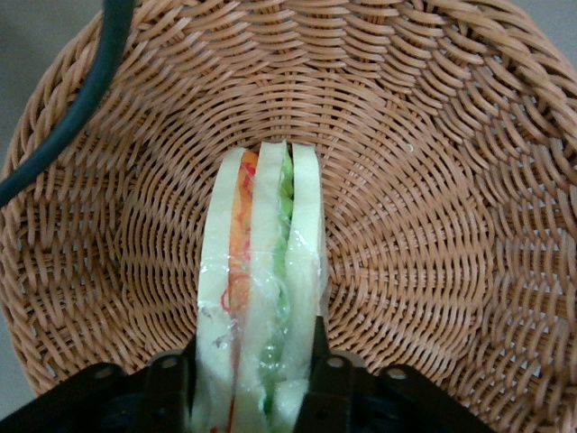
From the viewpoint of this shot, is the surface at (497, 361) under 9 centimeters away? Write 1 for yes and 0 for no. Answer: 0
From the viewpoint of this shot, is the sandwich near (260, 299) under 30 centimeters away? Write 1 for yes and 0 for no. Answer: 1
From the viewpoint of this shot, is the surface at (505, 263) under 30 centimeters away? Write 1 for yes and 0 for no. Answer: 1
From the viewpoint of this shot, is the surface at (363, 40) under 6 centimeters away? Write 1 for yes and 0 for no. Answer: 0
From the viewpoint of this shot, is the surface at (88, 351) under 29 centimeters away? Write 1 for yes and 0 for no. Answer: 1
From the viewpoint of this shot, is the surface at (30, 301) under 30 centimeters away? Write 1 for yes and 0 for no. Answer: 1
